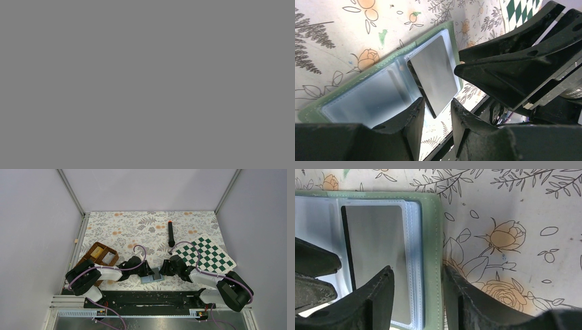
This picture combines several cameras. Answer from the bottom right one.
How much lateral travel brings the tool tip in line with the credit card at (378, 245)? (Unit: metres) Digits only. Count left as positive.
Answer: +0.029
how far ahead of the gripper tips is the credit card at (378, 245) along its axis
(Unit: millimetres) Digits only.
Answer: 23
